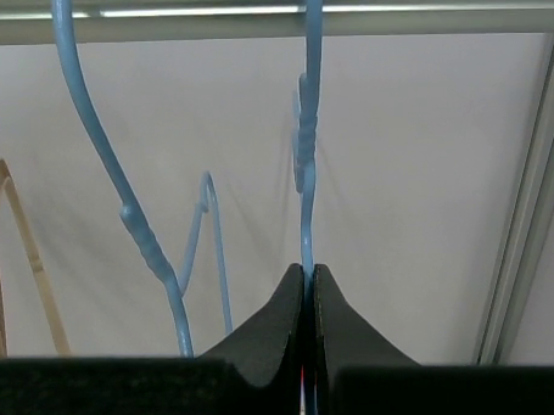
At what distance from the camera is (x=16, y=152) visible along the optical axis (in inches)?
15.57

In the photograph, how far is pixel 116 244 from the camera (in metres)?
0.456

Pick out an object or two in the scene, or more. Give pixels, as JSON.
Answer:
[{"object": "hanger", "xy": [308, 164]}]

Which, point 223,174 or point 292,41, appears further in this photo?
point 223,174

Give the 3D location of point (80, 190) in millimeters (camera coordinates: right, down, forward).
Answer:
(-166, -14, 420)

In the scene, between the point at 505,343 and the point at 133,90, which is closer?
the point at 133,90

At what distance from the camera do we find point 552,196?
417mm

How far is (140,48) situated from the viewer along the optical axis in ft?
1.161

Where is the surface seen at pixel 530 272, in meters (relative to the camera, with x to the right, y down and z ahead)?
(0.262, 0.067, 0.470)

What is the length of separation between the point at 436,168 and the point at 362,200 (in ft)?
0.241

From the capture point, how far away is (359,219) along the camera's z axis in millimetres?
455

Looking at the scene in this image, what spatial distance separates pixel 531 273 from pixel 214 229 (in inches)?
12.81

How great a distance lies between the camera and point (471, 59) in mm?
370

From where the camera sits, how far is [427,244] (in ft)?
1.565

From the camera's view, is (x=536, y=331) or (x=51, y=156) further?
(x=536, y=331)

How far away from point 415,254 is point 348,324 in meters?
0.412

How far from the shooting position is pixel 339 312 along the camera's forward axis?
102mm

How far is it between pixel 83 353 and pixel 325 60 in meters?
0.414
